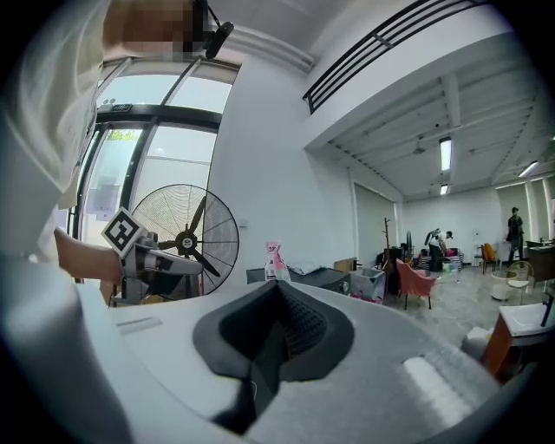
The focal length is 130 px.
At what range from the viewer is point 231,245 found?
960 mm

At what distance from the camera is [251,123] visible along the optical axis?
140.0cm

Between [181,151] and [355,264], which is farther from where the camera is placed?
[355,264]

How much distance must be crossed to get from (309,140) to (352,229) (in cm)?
160.4

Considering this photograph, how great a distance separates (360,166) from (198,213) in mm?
2923

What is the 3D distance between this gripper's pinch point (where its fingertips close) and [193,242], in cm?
87.1

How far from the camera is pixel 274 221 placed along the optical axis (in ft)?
4.623

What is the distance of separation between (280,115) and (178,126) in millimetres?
1409

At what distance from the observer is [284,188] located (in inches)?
59.74

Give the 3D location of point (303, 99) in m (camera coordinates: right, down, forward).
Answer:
(0.479, -2.241, 1.951)

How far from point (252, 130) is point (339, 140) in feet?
4.534

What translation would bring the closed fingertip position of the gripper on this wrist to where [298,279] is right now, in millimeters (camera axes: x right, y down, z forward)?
(136, 324, 648)

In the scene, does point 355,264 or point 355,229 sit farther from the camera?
point 355,229

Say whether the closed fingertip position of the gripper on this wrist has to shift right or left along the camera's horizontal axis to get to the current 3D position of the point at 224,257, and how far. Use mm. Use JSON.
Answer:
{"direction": "left", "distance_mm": 393}

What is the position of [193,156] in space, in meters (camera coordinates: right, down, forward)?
(-1.016, -0.747, 1.350)

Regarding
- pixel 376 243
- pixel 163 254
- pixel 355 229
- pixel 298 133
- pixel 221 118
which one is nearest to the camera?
pixel 163 254

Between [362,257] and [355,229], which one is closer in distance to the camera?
[355,229]

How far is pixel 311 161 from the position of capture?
1.787m

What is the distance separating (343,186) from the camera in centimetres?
212.1

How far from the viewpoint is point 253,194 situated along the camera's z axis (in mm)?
1330

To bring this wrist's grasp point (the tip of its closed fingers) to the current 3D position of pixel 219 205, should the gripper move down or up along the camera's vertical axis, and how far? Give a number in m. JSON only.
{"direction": "up", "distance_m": 0.144}

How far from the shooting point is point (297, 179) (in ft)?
5.305

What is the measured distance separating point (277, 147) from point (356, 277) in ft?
6.823

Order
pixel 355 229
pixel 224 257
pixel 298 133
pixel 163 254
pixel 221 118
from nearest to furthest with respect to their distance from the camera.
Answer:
pixel 163 254, pixel 224 257, pixel 221 118, pixel 298 133, pixel 355 229

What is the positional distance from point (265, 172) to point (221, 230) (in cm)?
82.4

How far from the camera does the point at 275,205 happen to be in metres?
1.433

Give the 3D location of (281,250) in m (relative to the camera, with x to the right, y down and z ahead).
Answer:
(0.041, 0.351, 1.408)
